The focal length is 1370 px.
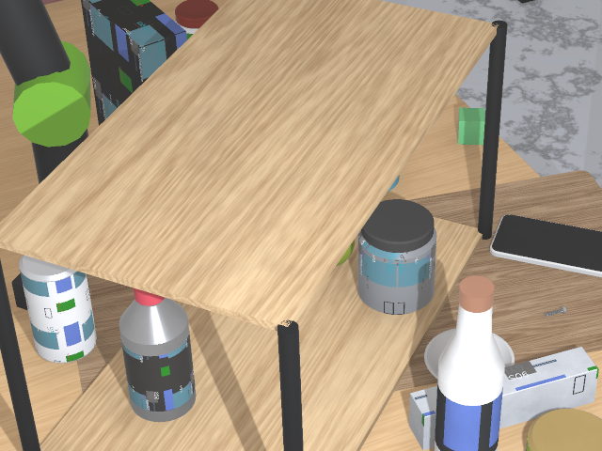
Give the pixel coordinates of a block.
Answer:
[471,126]

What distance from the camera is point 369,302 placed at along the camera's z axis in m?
1.495

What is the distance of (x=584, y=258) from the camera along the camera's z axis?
156.2 centimetres

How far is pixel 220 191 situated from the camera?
4.006 ft

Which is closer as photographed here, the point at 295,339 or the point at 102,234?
the point at 295,339

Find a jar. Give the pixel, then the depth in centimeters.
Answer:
(397, 257), 144.1 centimeters

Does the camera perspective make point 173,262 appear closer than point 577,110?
Yes

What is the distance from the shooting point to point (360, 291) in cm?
150.5

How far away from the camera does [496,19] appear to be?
3.729m

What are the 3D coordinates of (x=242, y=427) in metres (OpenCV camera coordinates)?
(-0.059, 0.202, 1.371)

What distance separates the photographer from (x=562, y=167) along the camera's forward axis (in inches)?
125.26

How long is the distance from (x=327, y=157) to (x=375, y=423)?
29.4 centimetres

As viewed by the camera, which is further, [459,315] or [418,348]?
[418,348]

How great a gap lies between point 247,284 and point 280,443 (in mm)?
287

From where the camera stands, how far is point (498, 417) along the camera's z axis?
4.157 feet

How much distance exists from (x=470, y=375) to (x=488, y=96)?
1.270 feet

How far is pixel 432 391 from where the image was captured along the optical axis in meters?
1.348

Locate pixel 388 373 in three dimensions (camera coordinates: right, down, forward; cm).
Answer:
(9.0, 15.4, 142.5)

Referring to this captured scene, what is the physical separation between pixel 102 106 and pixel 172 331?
1.670ft
